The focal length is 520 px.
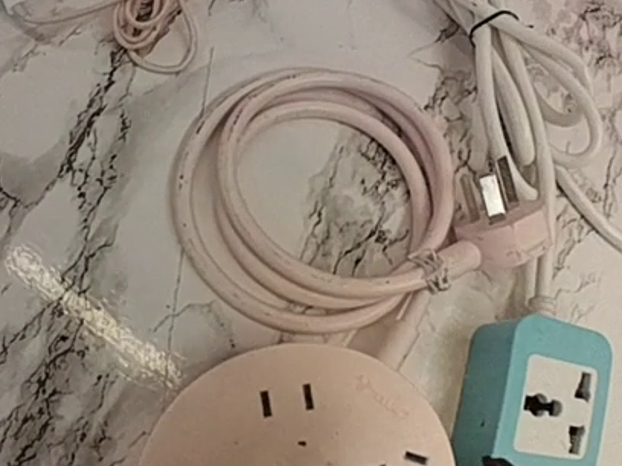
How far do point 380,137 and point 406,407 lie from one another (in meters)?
0.107

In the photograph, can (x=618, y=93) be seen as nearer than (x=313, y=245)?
No

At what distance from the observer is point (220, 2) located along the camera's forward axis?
0.707 feet

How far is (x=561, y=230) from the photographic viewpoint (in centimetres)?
21.8

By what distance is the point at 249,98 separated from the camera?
19.4cm

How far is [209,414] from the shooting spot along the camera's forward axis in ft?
0.458

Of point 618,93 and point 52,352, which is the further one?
point 618,93

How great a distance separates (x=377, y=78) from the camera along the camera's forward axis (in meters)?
0.220

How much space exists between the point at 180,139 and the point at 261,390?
10.2cm

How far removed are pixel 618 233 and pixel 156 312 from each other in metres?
0.209

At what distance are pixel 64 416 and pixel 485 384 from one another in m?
0.147

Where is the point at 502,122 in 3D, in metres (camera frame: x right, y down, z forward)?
(0.083, -0.047, 0.210)

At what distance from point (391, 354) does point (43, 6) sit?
0.690 feet

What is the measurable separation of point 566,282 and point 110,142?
0.660ft

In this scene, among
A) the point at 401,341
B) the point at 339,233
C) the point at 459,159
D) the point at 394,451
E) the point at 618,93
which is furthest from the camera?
the point at 618,93

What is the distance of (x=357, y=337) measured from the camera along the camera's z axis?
0.605 feet

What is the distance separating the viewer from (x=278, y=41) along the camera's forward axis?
21.5 cm

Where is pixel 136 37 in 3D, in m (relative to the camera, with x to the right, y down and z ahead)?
(-0.071, -0.082, 0.195)

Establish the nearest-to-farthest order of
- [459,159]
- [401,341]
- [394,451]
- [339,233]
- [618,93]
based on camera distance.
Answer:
[394,451] < [401,341] < [339,233] < [459,159] < [618,93]

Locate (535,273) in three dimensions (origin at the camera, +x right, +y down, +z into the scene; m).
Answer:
(0.095, 0.017, 0.203)

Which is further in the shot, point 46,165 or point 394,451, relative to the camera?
point 46,165

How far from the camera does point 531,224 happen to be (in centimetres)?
17.2

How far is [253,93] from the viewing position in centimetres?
19.6
